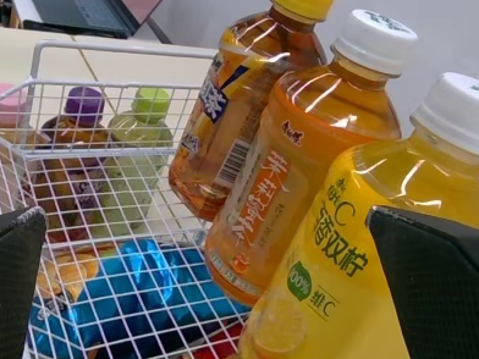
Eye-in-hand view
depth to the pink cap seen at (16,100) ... 32.4 cm.
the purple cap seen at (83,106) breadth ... 3.1 cm.
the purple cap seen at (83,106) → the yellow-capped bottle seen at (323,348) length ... 27.2 cm.
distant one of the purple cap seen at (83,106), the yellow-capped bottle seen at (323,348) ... The purple cap.
